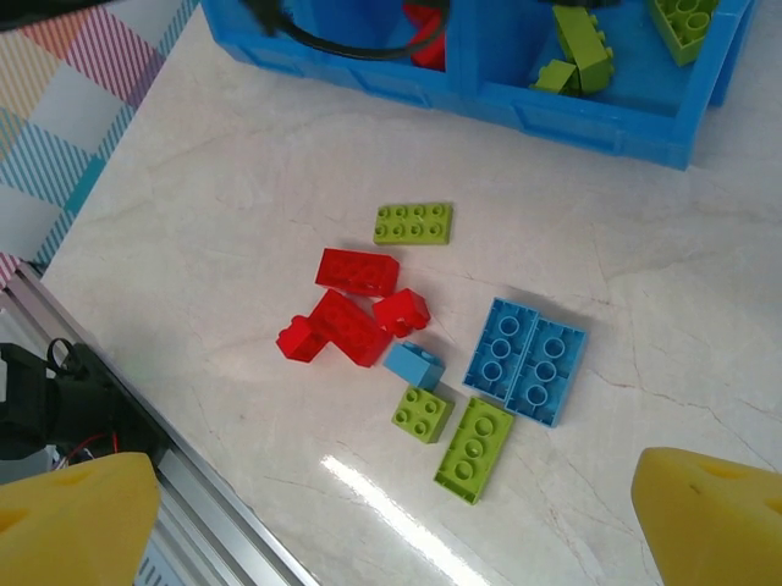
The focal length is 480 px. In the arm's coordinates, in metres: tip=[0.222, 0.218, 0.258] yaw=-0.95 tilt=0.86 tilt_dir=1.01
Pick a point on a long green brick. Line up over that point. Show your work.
Long green brick: pixel (484, 426)
Going straight down, the gripper lands at: (549, 459)
Gap right in the picture: about -0.039 m
Gap up in the picture: about 0.022 m
Picture right, in the arm's axes = (cos(yaw), sin(yaw)) = (cos(-0.95), sin(-0.95)) = (0.582, -0.813)
Picture up, in the arm's axes = (-sin(yaw), cos(yaw)) = (0.813, 0.582)
Move = gap right * picture right + gap up * picture up = -0.039 * (0.582, -0.813) + 0.022 * (0.813, 0.582) = (-0.005, 0.045) m
New position = tip + move = (0.222, 0.218) + (-0.005, 0.045) = (0.217, 0.263) m
Distance to move = sqrt((-0.005)^2 + 0.045^2) = 0.045 m
Already lined up (within 0.02 m)? 0.045 >= 0.02, so no
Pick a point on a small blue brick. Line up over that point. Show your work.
Small blue brick: pixel (408, 360)
Going straight down, the gripper lands at: (549, 459)
Gap right in the picture: about -0.083 m
Gap up in the picture: about 0.066 m
Picture right, in the arm's axes = (cos(yaw), sin(yaw)) = (cos(-0.95), sin(-0.95)) = (0.582, -0.813)
Picture up, in the arm's axes = (-sin(yaw), cos(yaw)) = (0.813, 0.582)
Move = gap right * picture right + gap up * picture up = -0.083 * (0.582, -0.813) + 0.066 * (0.813, 0.582) = (0.005, 0.106) m
New position = tip + move = (0.222, 0.218) + (0.005, 0.106) = (0.227, 0.324) m
Distance to move = sqrt(0.005^2 + 0.106^2) = 0.106 m
Already lined up (within 0.02 m)? 0.106 >= 0.02, so no
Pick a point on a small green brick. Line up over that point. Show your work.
Small green brick: pixel (411, 222)
Going straight down, the gripper lands at: (549, 459)
Gap right in the picture: about -0.086 m
Gap up in the picture: about 0.182 m
Picture right, in the arm's axes = (cos(yaw), sin(yaw)) = (cos(-0.95), sin(-0.95)) = (0.582, -0.813)
Picture up, in the arm's axes = (-sin(yaw), cos(yaw)) = (0.813, 0.582)
Move = gap right * picture right + gap up * picture up = -0.086 * (0.582, -0.813) + 0.182 * (0.813, 0.582) = (0.098, 0.176) m
New position = tip + move = (0.222, 0.218) + (0.098, 0.176) = (0.320, 0.394) m
Distance to move = sqrt(0.098^2 + 0.176^2) = 0.201 m
Already lined up (within 0.02 m)? 0.201 >= 0.02, so no
